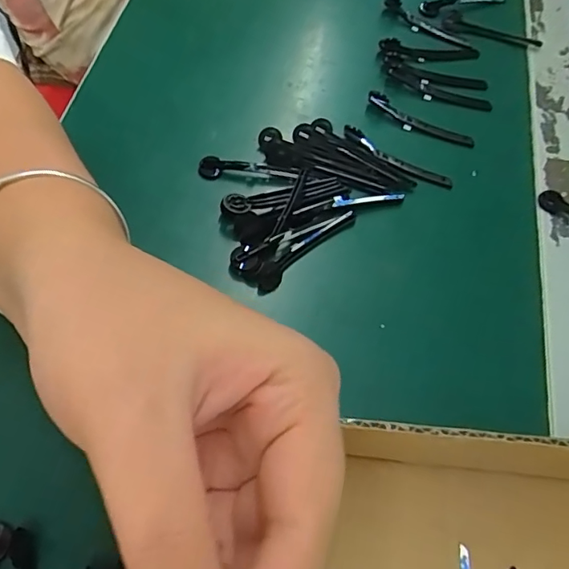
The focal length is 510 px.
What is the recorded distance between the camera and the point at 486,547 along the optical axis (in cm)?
22.2

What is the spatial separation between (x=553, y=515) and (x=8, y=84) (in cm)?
31.6

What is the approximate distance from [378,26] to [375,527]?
34.6cm

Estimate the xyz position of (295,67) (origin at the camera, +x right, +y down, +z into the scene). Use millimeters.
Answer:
(7, -151, 357)

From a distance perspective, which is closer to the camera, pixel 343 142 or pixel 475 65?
pixel 343 142

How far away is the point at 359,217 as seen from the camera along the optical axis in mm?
304

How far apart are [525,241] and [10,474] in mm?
310

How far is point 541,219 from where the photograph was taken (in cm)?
32.0

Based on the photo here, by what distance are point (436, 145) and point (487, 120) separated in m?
0.05

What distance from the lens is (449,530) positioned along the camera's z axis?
8.82 inches

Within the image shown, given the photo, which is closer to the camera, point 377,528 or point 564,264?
point 377,528

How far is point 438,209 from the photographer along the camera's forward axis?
31.6 cm

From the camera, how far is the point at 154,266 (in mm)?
144

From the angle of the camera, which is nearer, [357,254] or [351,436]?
[351,436]

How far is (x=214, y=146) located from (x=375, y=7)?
0.650ft

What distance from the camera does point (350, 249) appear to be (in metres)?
0.30

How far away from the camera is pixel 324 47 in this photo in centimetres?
37.5

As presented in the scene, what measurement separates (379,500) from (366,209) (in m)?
0.16

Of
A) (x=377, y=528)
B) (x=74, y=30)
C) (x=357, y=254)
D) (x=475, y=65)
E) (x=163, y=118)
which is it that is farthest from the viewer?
(x=74, y=30)

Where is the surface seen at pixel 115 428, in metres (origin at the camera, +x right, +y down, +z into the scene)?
(-0.036, 0.030, 0.106)

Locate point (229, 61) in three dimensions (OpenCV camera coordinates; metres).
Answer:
(-0.039, -0.160, 0.363)

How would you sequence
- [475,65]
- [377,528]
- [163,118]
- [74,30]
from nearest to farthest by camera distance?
[377,528] → [163,118] → [475,65] → [74,30]

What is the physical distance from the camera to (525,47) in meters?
0.39
